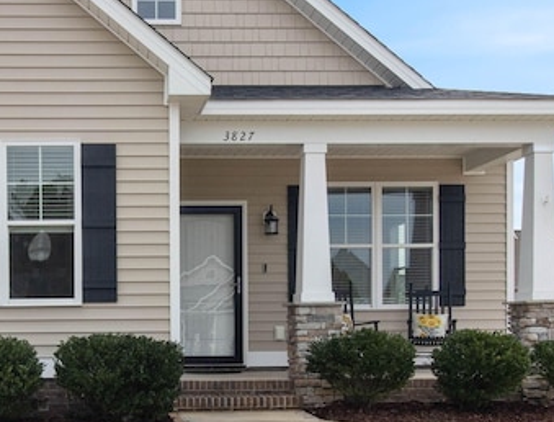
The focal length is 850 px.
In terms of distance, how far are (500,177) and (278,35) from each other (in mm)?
3415

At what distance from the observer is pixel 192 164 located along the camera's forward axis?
10648 millimetres

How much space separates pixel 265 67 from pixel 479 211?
10.9 feet

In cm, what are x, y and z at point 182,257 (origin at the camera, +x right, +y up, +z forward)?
(-121, -60, 1076)

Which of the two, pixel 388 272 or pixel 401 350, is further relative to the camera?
pixel 388 272

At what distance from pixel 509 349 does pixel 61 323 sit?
453cm

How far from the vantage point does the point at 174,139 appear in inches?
332

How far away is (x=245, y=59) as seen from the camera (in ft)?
35.4

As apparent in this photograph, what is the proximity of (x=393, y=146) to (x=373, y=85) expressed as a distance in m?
1.35

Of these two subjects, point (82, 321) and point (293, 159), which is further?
point (293, 159)

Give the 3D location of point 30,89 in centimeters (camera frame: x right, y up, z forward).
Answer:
(-245, 122, 822)

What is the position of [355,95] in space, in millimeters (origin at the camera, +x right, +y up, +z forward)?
(854, 1272, 9480)

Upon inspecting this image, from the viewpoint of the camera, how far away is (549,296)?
953cm

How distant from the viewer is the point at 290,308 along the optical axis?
9337 millimetres

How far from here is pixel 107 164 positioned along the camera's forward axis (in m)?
8.28

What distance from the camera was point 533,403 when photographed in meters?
9.50

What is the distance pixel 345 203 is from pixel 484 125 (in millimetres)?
2223

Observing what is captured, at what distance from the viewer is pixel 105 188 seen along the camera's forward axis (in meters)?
8.27

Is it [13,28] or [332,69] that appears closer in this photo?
[13,28]

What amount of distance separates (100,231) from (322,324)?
8.46 feet

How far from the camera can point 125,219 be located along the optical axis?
328 inches
